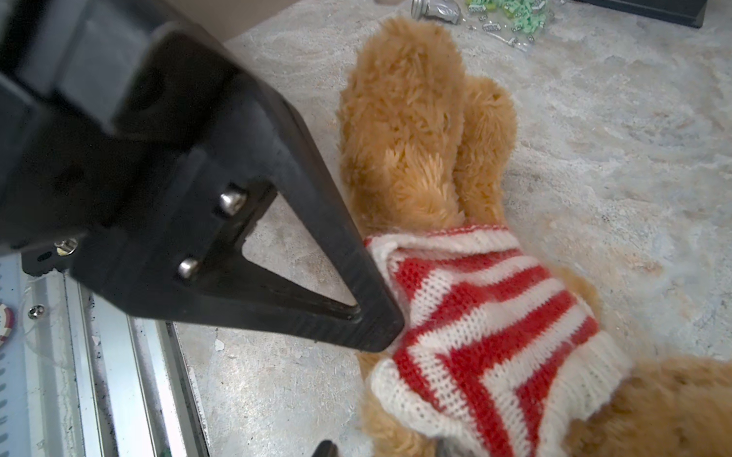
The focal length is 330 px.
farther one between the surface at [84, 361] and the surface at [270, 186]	the surface at [84, 361]
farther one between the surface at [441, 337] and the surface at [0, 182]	the surface at [441, 337]
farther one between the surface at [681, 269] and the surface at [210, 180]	the surface at [681, 269]
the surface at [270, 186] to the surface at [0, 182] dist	6 centimetres
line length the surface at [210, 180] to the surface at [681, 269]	30 centimetres
